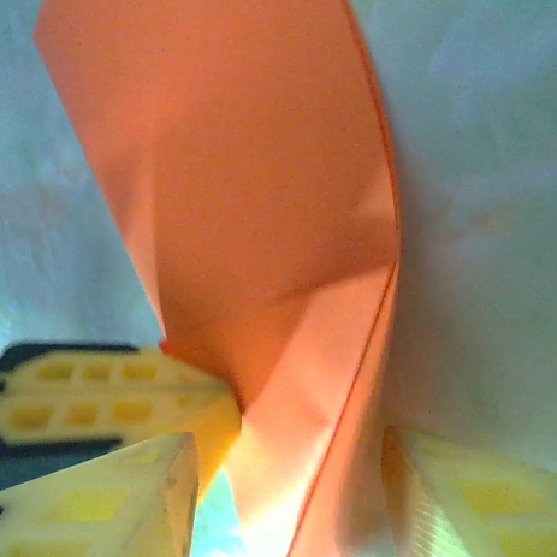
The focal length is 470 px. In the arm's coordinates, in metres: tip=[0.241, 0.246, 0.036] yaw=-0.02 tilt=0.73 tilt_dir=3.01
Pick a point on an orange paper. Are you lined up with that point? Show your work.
Orange paper: at (220, 100)
Spot straight below the gripper: (352, 400)
Offset right in the picture ≈ -0.037 m
Offset up in the picture ≈ 0.065 m
Picture right, in the arm's axes = (cos(yaw), sin(yaw)) = (cos(-0.02), sin(-0.02)) = (1.000, -0.020)
Picture up, in the arm's axes = (-sin(yaw), cos(yaw)) = (0.020, 1.000)
Move = offset right × picture right + offset up × picture up = -0.037 × (1.000, -0.020) + 0.065 × (0.020, 1.000) = (-0.036, 0.066) m
Goal = tip + move = (0.241, 0.246) + (-0.036, 0.066) = (0.205, 0.312) m
Length of the move = √((-0.036)² + 0.066²) = 0.075 m
Lined up (within 0.02 m)? 0.075 ≥ 0.02, so no
